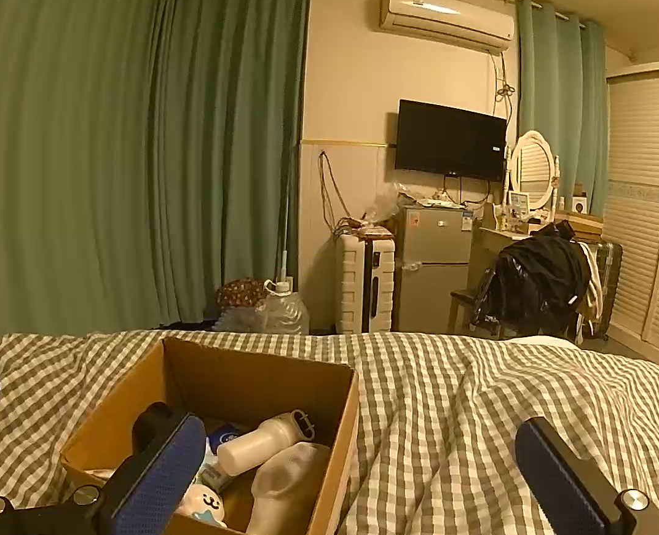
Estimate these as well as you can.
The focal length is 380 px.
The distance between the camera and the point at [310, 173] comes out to 2.2 meters.
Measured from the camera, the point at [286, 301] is 1.7 meters away.
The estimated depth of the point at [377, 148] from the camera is 2.2 meters.
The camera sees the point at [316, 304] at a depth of 2.3 meters.
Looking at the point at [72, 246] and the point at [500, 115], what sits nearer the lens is the point at [72, 246].
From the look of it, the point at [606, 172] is 2.3 meters from the camera.
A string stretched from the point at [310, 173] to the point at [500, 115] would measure 1.3 meters.
